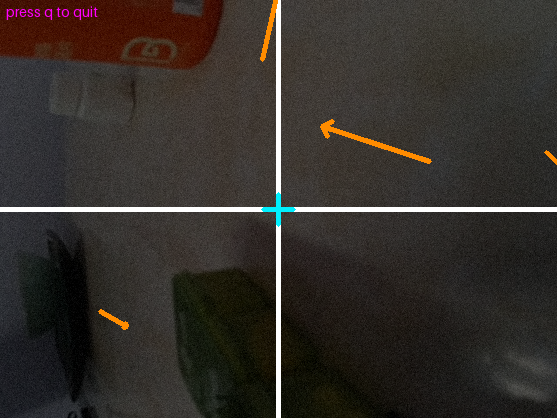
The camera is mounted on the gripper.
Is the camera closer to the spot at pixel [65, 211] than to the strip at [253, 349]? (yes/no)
no
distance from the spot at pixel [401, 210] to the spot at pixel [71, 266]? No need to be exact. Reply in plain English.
About 49 cm.
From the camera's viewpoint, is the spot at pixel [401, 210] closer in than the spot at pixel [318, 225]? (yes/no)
yes
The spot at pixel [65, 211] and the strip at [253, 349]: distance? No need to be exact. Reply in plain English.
The distance is about 61 cm.
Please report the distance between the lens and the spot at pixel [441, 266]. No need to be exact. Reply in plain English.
8 cm from the camera.
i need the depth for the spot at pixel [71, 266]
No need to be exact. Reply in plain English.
Close to 50 cm.
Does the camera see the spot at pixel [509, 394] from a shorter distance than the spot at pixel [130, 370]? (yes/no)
yes
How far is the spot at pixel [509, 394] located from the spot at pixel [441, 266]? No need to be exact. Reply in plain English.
approx 3 cm
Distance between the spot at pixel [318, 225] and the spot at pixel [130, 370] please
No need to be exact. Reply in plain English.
Roughly 26 cm.
